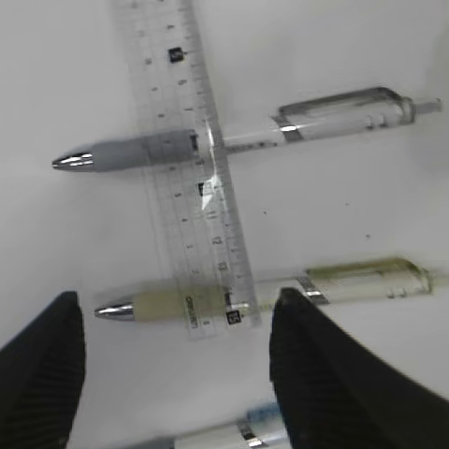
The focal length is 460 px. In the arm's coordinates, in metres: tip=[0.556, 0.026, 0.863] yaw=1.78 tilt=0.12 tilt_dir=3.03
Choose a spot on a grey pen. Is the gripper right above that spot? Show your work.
Grey pen: pixel (141, 151)
Spot straight below the gripper: (167, 221)
Error right in the image ~ -0.011 m
Error up in the image ~ 0.027 m
Image right, in the arm's axes = (cos(yaw), sin(yaw)) = (cos(1.78), sin(1.78)) = (-0.208, 0.978)
Image up, in the arm's axes = (-sin(yaw), cos(yaw)) = (-0.978, -0.208)
Move = error right * image right + error up * image up = -0.011 * (-0.208, 0.978) + 0.027 * (-0.978, -0.208) = (-0.024, -0.016) m
Target = tip + move = (0.556, 0.026) + (-0.024, -0.016) = (0.532, 0.010) m
Distance to move = sqrt((-0.024)**2 + (-0.016)**2) = 0.029 m
Lined up (within 0.02 m)? 0.029 >= 0.02, so no
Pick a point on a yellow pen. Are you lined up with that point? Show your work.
Yellow pen: pixel (346, 278)
Spot straight below the gripper: (167, 221)
Error right in the image ~ 0.073 m
Error up in the image ~ -0.026 m
Image right, in the arm's axes = (cos(yaw), sin(yaw)) = (cos(1.78), sin(1.78)) = (-0.208, 0.978)
Image up, in the arm's axes = (-sin(yaw), cos(yaw)) = (-0.978, -0.208)
Move = error right * image right + error up * image up = 0.073 * (-0.208, 0.978) + (-0.026) * (-0.978, -0.208) = (0.010, 0.077) m
Target = tip + move = (0.556, 0.026) + (0.010, 0.077) = (0.566, 0.103) m
Distance to move = sqrt(0.010**2 + 0.077**2) = 0.078 m
Lined up (within 0.02 m)? 0.078 >= 0.02, so no
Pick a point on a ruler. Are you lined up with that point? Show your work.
Ruler: pixel (179, 140)
Spot straight below the gripper: (167, 221)
Error right in the image ~ 0.004 m
Error up in the image ~ 0.031 m
Image right, in the arm's axes = (cos(yaw), sin(yaw)) = (cos(1.78), sin(1.78)) = (-0.208, 0.978)
Image up, in the arm's axes = (-sin(yaw), cos(yaw)) = (-0.978, -0.208)
Move = error right * image right + error up * image up = 0.004 * (-0.208, 0.978) + 0.031 * (-0.978, -0.208) = (-0.031, -0.003) m
Target = tip + move = (0.556, 0.026) + (-0.031, -0.003) = (0.525, 0.023) m
Distance to move = sqrt((-0.031)**2 + (-0.003)**2) = 0.031 m
Lined up (within 0.02 m)? 0.031 >= 0.02, so no
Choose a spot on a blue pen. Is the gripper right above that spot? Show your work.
Blue pen: pixel (253, 432)
Spot straight below the gripper: (167, 221)
Error right in the image ~ 0.037 m
Error up in the image ~ -0.096 m
Image right, in the arm's axes = (cos(yaw), sin(yaw)) = (cos(1.78), sin(1.78)) = (-0.208, 0.978)
Image up, in the arm's axes = (-sin(yaw), cos(yaw)) = (-0.978, -0.208)
Move = error right * image right + error up * image up = 0.037 * (-0.208, 0.978) + (-0.096) * (-0.978, -0.208) = (0.086, 0.056) m
Target = tip + move = (0.556, 0.026) + (0.086, 0.056) = (0.642, 0.082) m
Distance to move = sqrt(0.086**2 + 0.056**2) = 0.103 m
Lined up (within 0.02 m)? 0.103 >= 0.02, so no
